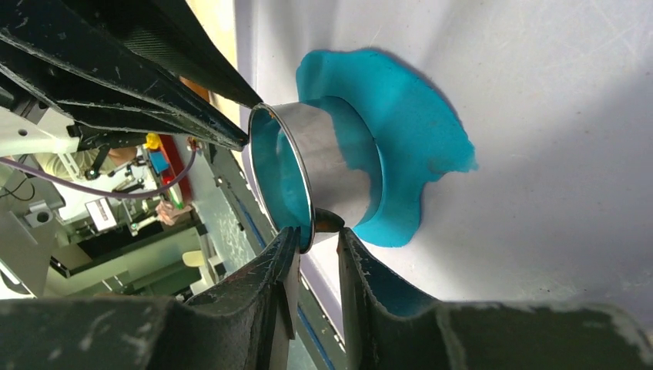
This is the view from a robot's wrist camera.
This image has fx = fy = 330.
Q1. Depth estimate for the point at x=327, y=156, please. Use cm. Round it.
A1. 13 centimeters.

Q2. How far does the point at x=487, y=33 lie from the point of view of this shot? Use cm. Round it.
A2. 9 centimeters.

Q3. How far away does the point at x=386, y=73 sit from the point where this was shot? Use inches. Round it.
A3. 5 inches.

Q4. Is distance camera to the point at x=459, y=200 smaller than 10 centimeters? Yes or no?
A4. No.

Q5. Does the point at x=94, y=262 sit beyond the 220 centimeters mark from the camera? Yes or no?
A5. Yes.

